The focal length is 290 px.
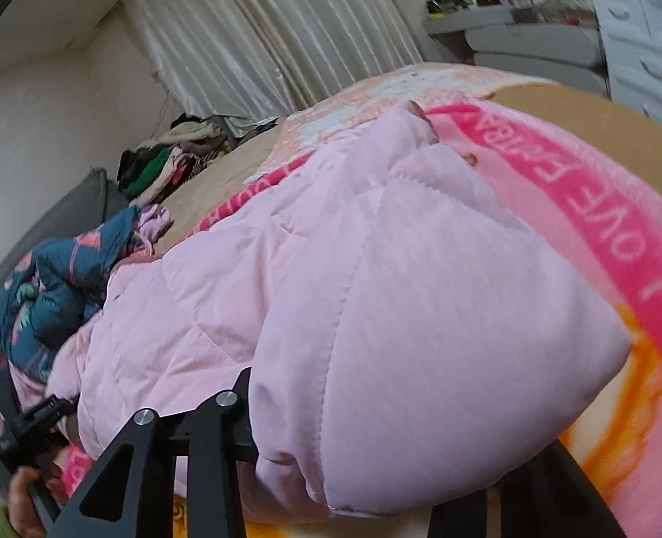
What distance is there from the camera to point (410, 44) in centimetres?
181.3

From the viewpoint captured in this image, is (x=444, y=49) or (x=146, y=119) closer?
(x=444, y=49)

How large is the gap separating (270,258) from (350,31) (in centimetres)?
257.5

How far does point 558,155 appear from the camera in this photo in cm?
21.7

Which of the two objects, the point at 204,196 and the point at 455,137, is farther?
the point at 204,196

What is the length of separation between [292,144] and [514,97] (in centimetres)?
61.6

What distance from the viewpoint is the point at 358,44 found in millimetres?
1873

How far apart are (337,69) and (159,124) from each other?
1.739 m

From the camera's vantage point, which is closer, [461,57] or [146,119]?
[461,57]

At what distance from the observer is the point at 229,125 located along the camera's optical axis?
2226mm

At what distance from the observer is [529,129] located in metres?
0.269

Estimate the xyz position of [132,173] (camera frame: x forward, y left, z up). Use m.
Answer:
(1.637, 1.464, 0.708)

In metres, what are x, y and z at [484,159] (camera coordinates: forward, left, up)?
(0.275, -0.175, 0.127)

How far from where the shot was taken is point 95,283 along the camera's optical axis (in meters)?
0.655

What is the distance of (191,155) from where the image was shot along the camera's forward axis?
1844 mm

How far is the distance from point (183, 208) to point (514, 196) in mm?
1144

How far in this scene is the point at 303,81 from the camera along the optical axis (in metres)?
2.021
